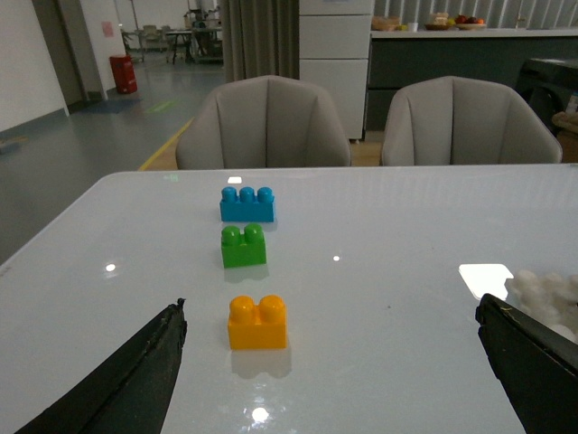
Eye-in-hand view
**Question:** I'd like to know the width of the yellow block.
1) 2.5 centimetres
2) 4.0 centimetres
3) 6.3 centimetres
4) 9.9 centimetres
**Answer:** 3

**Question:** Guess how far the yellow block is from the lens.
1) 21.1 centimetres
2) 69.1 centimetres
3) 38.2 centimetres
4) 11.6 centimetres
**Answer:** 3

